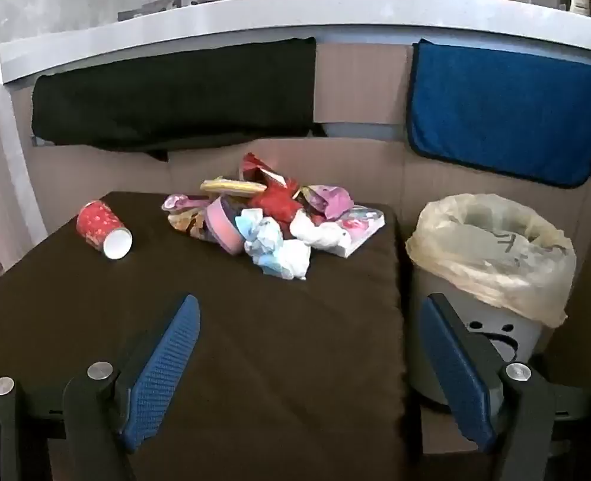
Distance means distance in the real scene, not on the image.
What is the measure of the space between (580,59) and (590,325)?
0.499 m

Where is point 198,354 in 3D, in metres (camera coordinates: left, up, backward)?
(0.097, -0.115, -0.343)

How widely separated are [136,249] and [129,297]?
0.114m

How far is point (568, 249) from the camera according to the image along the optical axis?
38.5 cm

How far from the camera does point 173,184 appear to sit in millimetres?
687

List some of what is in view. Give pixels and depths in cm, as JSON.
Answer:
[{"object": "dark brown table", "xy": [277, 371], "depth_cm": 32.6}, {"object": "blue towel", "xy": [508, 112], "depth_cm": 47.0}, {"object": "red paper cup", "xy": [104, 229], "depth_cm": 47.1}, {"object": "pale plastic bag", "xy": [491, 255], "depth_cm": 38.3}, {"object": "black cloth", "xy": [176, 100], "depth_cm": 56.6}, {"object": "kitchen counter", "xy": [307, 17], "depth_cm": 45.4}]

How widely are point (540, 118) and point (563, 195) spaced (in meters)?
0.157

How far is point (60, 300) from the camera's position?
40.6 centimetres

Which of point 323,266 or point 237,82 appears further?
point 237,82

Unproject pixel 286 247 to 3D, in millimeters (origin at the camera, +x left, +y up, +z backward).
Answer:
(11, -9, -442)

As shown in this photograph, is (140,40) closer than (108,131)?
Yes

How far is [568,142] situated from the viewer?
463 millimetres

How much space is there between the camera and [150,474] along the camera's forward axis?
228 mm

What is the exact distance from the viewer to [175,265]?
477mm

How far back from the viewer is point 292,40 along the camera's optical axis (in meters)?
0.510

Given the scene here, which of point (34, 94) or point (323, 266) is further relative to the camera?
point (34, 94)

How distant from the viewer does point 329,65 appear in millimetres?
508

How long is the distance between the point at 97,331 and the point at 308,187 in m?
0.382
